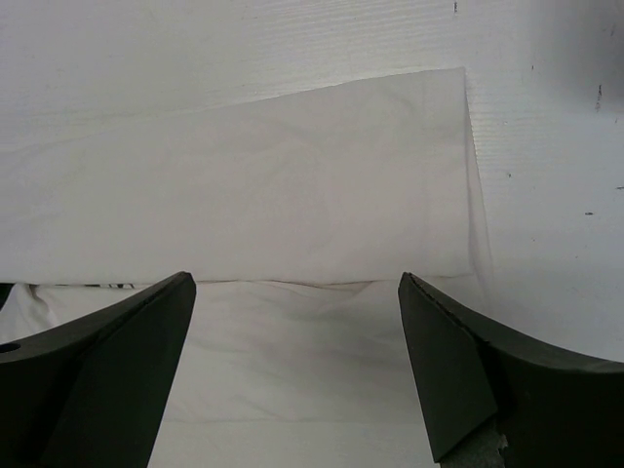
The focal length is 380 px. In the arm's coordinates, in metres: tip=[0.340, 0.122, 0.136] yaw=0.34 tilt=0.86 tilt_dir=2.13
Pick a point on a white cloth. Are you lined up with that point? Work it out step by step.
White cloth: at (336, 184)
Where the gripper would land if it went straight down: (346, 255)
Offset right in the picture ~ -0.007 m
Offset up in the picture ~ 0.048 m
Picture right, in the arm's axes = (cos(yaw), sin(yaw)) = (cos(0.34), sin(0.34)) = (0.943, 0.333)
Picture up, in the arm's axes = (-sin(yaw), cos(yaw)) = (-0.333, 0.943)
Move = offset right * picture right + offset up * picture up = -0.007 * (0.943, 0.333) + 0.048 * (-0.333, 0.943) = (-0.023, 0.043) m
New position = tip + move = (0.340, 0.122) + (-0.023, 0.043) = (0.317, 0.165) m
Length of the move = sqrt((-0.023)**2 + 0.043**2) = 0.049 m
Lined up (within 0.02 m)? 0.049 >= 0.02, so no
